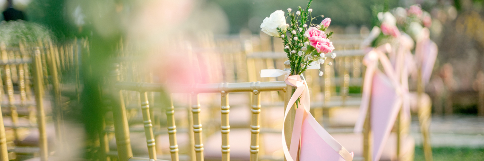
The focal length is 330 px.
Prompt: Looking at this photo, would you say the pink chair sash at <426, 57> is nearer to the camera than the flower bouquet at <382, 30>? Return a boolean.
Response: false

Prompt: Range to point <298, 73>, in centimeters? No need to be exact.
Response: 65 cm

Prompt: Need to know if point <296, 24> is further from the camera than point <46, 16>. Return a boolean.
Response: true

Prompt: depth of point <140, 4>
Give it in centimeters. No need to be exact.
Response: 62 cm

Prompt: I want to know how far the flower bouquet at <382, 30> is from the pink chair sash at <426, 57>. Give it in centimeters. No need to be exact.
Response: 51 cm

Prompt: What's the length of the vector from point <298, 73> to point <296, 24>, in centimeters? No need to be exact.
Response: 10 cm

